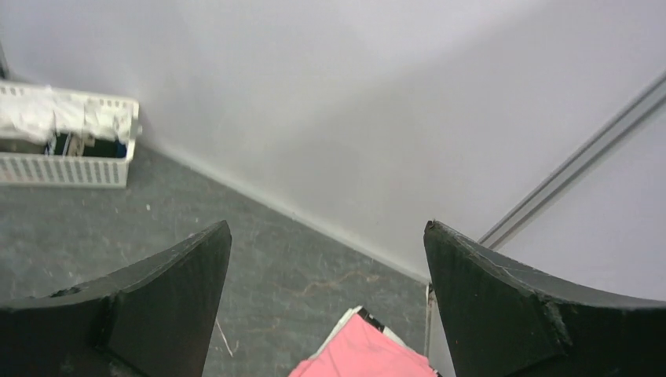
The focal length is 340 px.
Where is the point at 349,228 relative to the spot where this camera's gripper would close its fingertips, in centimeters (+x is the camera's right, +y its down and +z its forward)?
(4.6, 7.6, 66.7)

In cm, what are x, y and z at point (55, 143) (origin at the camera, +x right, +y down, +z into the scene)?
(-51.6, -8.7, 62.8)

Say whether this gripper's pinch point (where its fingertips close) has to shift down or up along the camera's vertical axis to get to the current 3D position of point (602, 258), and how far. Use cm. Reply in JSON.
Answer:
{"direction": "down", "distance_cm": 7.5}

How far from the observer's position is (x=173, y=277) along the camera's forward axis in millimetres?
95

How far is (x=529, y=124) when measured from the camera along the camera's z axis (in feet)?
1.854

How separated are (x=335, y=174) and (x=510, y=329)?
66.3cm

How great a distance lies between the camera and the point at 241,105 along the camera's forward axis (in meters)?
0.701

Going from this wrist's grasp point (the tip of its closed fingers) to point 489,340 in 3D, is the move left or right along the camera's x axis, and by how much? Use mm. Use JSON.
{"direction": "right", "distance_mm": 43}

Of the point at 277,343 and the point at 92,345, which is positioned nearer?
the point at 92,345

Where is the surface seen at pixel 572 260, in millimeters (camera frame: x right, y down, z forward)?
(359, 105, 500)

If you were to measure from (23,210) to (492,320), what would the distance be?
77.3 centimetres

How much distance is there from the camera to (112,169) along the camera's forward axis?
25.50 inches

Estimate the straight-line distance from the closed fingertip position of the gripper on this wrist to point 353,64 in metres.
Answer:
0.502

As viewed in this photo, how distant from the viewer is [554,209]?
591 millimetres

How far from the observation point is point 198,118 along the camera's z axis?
2.469 ft

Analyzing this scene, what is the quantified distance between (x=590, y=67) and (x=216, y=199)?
0.725 meters

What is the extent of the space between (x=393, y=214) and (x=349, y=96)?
0.925 feet

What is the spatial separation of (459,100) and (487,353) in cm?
55.3

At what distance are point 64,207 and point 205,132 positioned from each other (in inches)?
11.95

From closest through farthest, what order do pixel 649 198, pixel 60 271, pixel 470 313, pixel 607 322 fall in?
pixel 607 322 → pixel 470 313 → pixel 649 198 → pixel 60 271

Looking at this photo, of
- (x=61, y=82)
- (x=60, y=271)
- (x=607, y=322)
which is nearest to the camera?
(x=607, y=322)

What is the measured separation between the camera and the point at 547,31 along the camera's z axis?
484 millimetres

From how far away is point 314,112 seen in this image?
0.666 m

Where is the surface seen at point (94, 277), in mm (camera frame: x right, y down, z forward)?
(-395, 147, 561)

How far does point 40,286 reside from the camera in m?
0.523

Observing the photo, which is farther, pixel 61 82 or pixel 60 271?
pixel 61 82

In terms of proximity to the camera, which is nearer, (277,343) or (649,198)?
(649,198)
